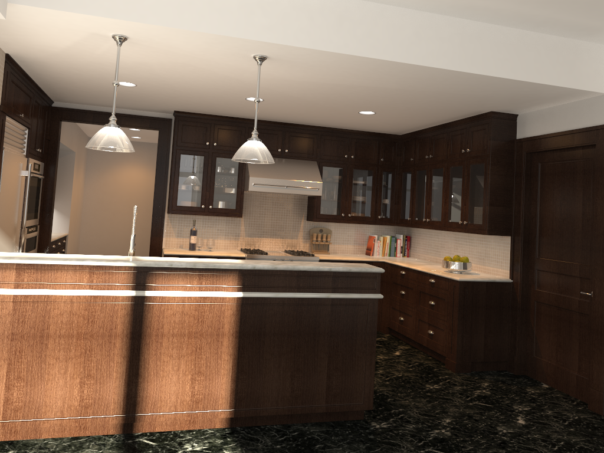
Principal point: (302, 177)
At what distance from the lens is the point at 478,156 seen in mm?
5456

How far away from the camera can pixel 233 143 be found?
21.4ft

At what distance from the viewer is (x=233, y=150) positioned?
21.4 ft

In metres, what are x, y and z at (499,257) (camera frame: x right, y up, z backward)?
(2.07, -0.84, -5.47)

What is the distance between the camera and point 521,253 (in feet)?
17.0

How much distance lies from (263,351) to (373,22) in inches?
95.4

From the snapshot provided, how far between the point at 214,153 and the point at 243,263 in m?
3.17

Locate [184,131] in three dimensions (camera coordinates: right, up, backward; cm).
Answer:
(-143, 56, -637)

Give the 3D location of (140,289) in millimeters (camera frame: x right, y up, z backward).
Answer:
(-1017, -710, -3283)

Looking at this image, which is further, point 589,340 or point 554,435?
point 589,340

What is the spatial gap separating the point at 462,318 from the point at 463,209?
120cm

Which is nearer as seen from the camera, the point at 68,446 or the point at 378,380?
the point at 68,446

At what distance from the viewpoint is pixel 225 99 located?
5.51 m

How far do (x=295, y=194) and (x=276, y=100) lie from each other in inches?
74.9

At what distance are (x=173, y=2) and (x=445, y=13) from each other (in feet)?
6.43

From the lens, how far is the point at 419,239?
23.3 ft

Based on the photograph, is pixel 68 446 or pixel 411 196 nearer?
pixel 68 446

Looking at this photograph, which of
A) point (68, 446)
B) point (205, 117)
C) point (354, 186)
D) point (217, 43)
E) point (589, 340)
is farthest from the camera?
point (354, 186)

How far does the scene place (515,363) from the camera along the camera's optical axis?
16.7 feet

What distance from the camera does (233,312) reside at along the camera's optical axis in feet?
11.3

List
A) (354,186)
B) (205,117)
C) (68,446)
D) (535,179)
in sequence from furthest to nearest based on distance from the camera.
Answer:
(354,186), (205,117), (535,179), (68,446)

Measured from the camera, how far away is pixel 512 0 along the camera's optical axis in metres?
3.57

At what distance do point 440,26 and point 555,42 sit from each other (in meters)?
1.05
